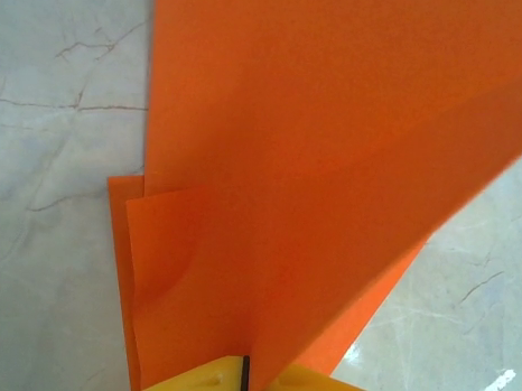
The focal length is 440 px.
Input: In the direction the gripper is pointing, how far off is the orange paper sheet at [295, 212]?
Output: Around 0.7 in forward.
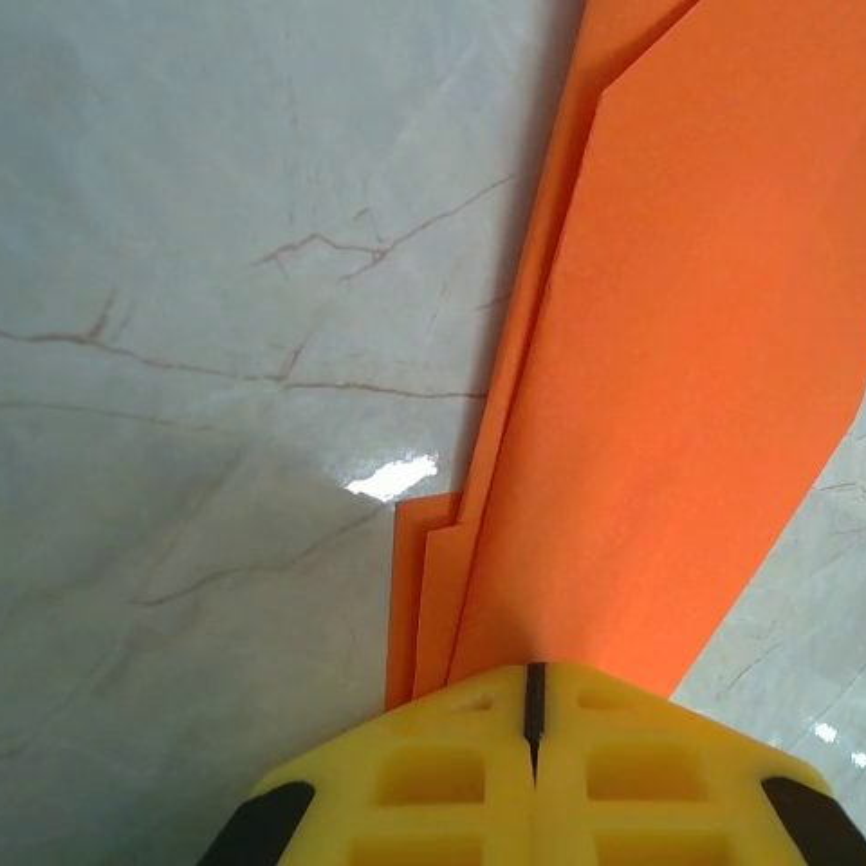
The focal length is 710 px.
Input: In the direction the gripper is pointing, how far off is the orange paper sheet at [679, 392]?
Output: Around 0.9 in forward.
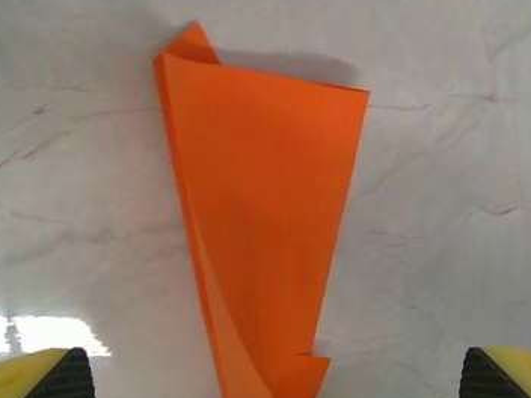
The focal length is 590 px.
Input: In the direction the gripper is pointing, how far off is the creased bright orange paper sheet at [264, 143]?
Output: Around 4.2 in forward.
